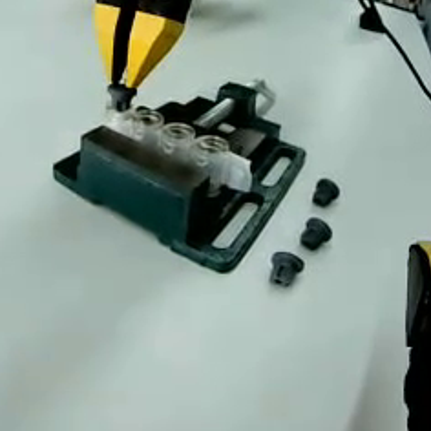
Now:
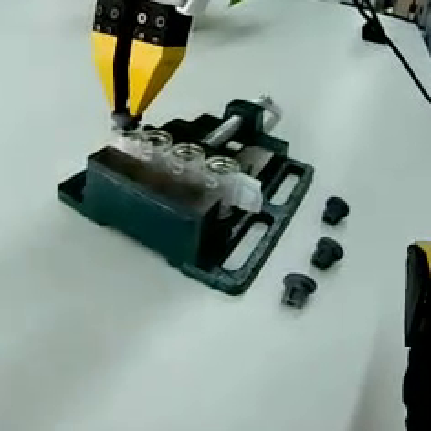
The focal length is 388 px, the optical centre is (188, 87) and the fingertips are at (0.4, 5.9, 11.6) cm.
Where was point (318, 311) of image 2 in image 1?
[306, 291]
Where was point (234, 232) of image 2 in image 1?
[225, 211]
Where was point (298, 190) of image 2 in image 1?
[289, 172]
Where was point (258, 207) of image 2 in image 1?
[247, 186]
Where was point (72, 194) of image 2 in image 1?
[66, 173]
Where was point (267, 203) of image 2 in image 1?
[258, 184]
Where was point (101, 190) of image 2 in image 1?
[94, 169]
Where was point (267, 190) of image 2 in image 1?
[258, 171]
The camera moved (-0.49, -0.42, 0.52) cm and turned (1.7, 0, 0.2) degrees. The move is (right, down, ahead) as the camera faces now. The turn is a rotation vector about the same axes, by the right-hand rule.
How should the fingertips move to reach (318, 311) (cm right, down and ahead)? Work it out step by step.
Same point in image 1: (306, 291)
Lens distortion: too large to triangulate
Depth ≈ 17.8 cm
Right of the camera ≈ 7.1 cm
Down from the camera ≈ 12.3 cm
Offset = (right, down, depth) − fingertips = (7.1, 12.3, 17.8) − (0.4, 5.9, 11.6) = (6.7, 6.4, 6.2) cm
Is that point where the fingertips would close? no
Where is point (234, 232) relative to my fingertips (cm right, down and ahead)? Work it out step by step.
Same point in image 1: (225, 211)
Lens distortion: small
Corrected for the turn = (225, 211) rotated by (-1.7, 0, -0.2) degrees = (226, 224)
Shift in x = 226 − 234 = -8 px, too small to triangulate
Depth ≈ 23.0 cm
Right of the camera ≈ 2.9 cm
Down from the camera ≈ 9.1 cm
Offset = (right, down, depth) − fingertips = (2.9, 9.1, 23.0) − (0.4, 5.9, 11.6) = (2.5, 3.2, 11.4) cm
Is that point where the fingertips would close? no
